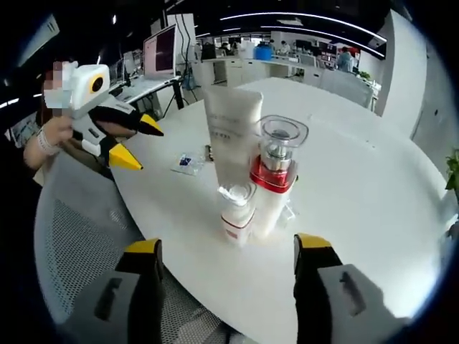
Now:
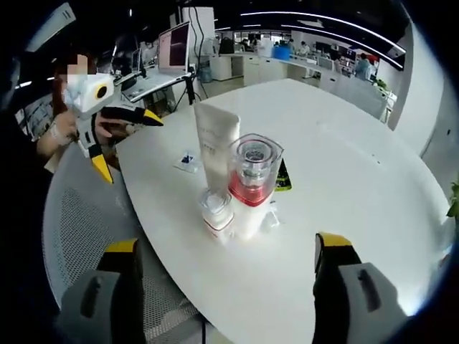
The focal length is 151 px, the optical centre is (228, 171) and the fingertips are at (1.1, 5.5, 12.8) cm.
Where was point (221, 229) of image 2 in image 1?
[245, 226]
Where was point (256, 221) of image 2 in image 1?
[277, 213]
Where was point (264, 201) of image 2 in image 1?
[290, 186]
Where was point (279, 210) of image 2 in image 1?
[293, 201]
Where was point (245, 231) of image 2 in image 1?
[266, 225]
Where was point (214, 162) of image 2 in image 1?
[229, 151]
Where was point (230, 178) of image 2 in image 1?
[251, 165]
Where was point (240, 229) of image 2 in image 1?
[260, 225]
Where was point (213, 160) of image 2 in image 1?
[228, 149]
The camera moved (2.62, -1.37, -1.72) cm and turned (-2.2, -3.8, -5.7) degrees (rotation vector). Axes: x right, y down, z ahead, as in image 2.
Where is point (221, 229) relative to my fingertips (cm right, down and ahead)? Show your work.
Same point in image 1: (245, 226)
Lens distortion: small
Without the rotation = (245, 226) rotated by (2.2, 3.8, 5.7) degrees = (250, 222)
Disparity in x = 250 - 221 = 29 px
Pixels from centre = 250 - 228 = 22 px
Depth = (focal length · move right - pixels from centre · move ahead) / disparity = (151 · 2.62 - 22 · (-1.72)) / 29 = (395.62 - (-37.84)) / 29 = 433.46 / 29 = 14.9 cm
Right of the camera ≈ -0.6 cm
Down from the camera ≈ 6.1 cm
Offset = (right, down, depth) - fingertips = (-0.6, 6.1, 14.9) - (1.1, 5.5, 12.8) = (-1.7, 0.6, 2.1) cm
Would closing now pinch that exact spot? no
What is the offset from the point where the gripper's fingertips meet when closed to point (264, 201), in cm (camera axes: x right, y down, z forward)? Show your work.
Same point in image 1: (290, 186)
Lens distortion: small
Without the rotation = (290, 186) rotated by (2.2, 3.8, 5.7) degrees = (300, 187)
Disparity in x = 300 - 264 = 36 px
Pixels from centre = 300 - 228 = 72 px
Depth = (focal length · move right - pixels from centre · move ahead) / disparity = (151 · 2.62 - 72 · (-1.72)) / 36 = (395.62 - (-123.84)) / 36 = 519.46 / 36 = 14.4 cm
Right of the camera ≈ 3.6 cm
Down from the camera ≈ 3.0 cm
Offset = (right, down, depth) - fingertips = (3.6, 3.0, 14.4) - (1.1, 5.5, 12.8) = (2.5, -2.5, 1.6) cm
Would closing now pinch that exact spot? no
